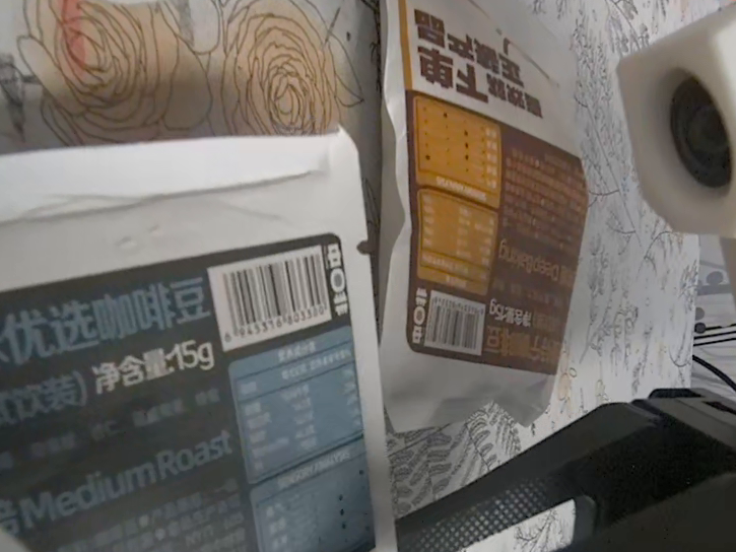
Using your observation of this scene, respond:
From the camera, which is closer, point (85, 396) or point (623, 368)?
point (85, 396)

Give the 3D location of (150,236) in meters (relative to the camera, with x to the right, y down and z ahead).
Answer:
(-0.030, -0.004, 0.096)

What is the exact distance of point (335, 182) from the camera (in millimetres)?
116

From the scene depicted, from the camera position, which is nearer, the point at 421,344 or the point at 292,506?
the point at 292,506

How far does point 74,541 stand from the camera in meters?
0.086

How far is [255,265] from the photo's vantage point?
0.105 metres

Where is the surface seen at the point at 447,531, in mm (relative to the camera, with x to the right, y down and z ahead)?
(17, 51, 139)

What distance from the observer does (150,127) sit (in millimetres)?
118

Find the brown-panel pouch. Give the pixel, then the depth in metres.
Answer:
(496, 219), 0.172 metres

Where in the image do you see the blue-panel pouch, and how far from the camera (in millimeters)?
(98, 451), 89 millimeters

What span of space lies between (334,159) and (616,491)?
0.091 m

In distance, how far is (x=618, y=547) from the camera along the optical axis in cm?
11.0

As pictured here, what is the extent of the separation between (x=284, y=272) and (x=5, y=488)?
49 mm

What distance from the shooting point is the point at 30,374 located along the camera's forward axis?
0.084 metres

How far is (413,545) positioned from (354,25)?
108 mm

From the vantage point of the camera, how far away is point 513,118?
18.0 centimetres

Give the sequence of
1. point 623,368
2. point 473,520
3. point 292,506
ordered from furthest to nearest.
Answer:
point 623,368
point 473,520
point 292,506

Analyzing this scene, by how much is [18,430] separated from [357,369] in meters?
0.056

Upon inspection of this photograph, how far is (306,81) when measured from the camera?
0.499 feet
